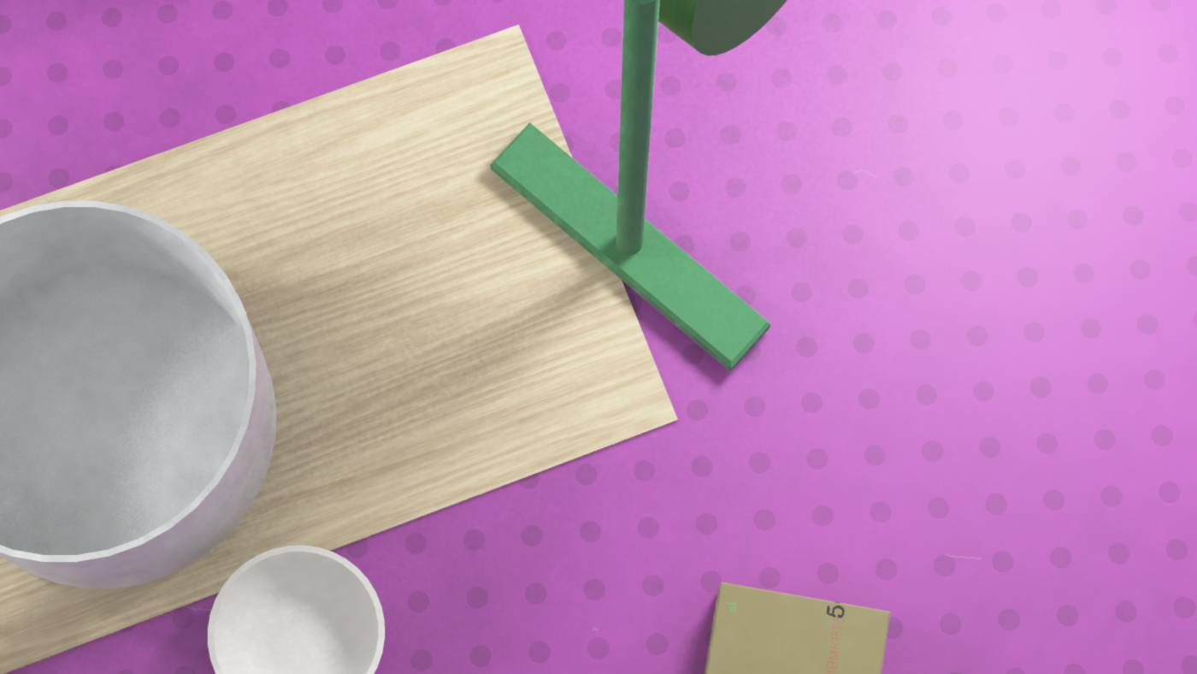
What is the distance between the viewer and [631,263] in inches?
47.95

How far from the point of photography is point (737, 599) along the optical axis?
1.161m

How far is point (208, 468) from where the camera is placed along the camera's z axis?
3.935 ft

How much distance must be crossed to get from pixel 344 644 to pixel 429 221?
0.217 meters

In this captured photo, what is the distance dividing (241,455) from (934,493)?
0.340m

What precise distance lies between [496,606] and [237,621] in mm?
125

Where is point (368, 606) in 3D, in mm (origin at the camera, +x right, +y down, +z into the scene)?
(-110, 128, 1170)

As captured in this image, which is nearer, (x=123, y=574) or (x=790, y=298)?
(x=123, y=574)

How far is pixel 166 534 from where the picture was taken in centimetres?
110.6

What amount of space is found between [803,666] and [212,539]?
289 mm

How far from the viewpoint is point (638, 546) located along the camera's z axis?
1.196 meters

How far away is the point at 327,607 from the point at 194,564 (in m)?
0.069

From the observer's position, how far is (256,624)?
46.45 inches

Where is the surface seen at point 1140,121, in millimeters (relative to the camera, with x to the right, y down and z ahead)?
(277, -110, 1252)

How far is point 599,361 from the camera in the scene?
1.218 metres

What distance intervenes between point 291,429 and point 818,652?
280mm

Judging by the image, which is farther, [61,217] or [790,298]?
[790,298]

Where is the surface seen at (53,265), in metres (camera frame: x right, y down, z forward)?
(-0.269, -0.035, 1.207)

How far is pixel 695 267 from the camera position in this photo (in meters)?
1.218

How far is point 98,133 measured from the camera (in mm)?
1249
